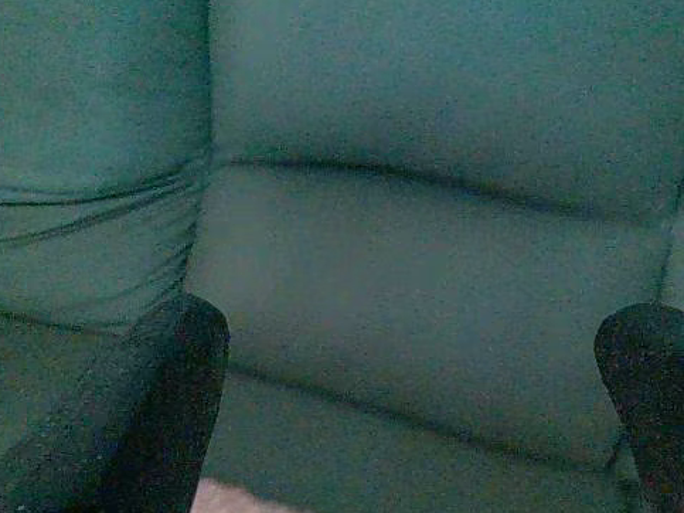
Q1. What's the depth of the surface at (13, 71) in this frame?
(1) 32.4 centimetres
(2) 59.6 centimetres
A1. 2

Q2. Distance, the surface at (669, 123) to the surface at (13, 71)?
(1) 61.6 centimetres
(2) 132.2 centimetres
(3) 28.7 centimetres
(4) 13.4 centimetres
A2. 1

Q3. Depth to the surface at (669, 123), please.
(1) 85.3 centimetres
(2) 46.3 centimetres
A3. 2

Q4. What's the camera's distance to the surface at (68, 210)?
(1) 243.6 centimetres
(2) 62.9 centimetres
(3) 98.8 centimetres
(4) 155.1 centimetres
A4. 2

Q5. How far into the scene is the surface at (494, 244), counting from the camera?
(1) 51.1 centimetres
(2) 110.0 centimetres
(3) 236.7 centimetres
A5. 1

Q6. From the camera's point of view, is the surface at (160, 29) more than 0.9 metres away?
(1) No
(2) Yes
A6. 1

